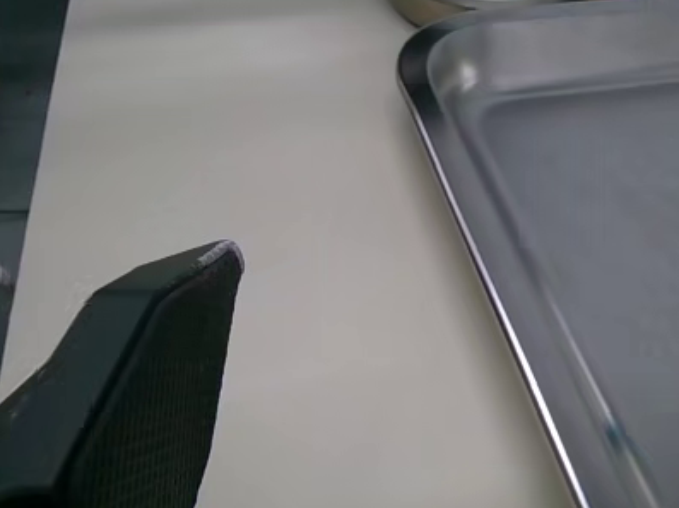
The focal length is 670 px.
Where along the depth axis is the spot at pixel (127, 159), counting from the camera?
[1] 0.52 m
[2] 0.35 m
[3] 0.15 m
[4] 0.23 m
4
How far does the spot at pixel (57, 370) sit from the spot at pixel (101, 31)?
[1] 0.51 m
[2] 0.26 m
2
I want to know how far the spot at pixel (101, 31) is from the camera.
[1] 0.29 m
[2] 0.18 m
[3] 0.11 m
1
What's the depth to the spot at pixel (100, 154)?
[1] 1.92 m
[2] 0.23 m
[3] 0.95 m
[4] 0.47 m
2
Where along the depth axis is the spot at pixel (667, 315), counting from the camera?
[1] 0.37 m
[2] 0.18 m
2
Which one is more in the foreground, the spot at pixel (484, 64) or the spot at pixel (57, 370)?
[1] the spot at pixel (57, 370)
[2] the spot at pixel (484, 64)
1
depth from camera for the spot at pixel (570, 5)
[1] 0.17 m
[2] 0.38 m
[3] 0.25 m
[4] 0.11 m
3
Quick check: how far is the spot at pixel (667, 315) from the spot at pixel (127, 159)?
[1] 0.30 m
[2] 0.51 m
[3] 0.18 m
3
